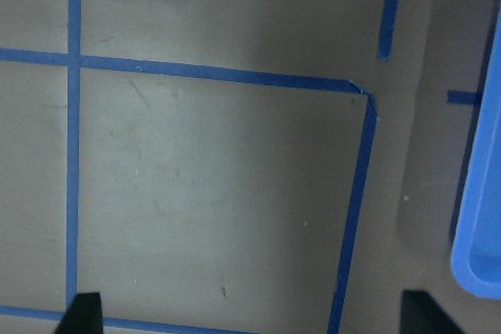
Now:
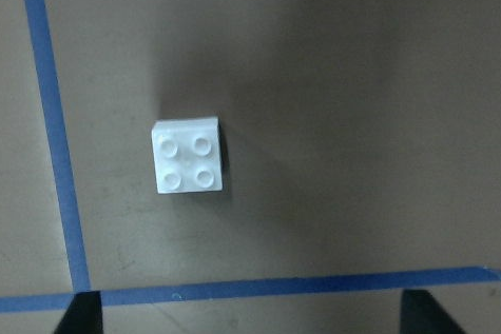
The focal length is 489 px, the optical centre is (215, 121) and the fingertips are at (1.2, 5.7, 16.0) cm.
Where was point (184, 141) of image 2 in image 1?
out of view
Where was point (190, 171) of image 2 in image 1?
out of view
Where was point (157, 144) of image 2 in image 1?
out of view
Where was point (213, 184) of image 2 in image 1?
out of view
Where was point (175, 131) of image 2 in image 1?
out of view
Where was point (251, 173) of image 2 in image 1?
out of view
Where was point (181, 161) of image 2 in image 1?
out of view
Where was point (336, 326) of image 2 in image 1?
[246, 109]
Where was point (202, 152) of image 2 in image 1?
out of view
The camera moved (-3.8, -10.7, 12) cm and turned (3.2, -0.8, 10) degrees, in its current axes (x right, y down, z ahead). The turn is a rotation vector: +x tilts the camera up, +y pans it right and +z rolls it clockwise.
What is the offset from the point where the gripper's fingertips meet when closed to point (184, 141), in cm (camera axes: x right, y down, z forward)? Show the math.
Same point in image 1: out of view, so can't triangulate
Depth by eye ≈ 23.3 cm
Right of the camera = (x - centre x) × depth / focal length = (184 - 215) × 23.3 / 489 = -1.5 cm
Down from the camera = (y - centre y) × depth / focal length = (141 - 121) × 23.3 / 489 = 1.0 cm
Offset = (right, down, depth) - fingertips = (-1.5, 1.0, 23.3) - (1.2, 5.7, 16.0) = (-2.7, -4.7, 7.3) cm
Between the fingers? no
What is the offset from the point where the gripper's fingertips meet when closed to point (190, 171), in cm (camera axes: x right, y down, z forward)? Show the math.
Same point in image 1: out of view, so can't triangulate
Depth by eye ≈ 23.5 cm
Right of the camera = (x - centre x) × depth / focal length = (190 - 215) × 23.5 / 489 = -1.2 cm
Down from the camera = (y - centre y) × depth / focal length = (171 - 121) × 23.5 / 489 = 2.4 cm
Offset = (right, down, depth) - fingertips = (-1.2, 2.4, 23.5) - (1.2, 5.7, 16.0) = (-2.4, -3.3, 7.5) cm
Between the fingers? no
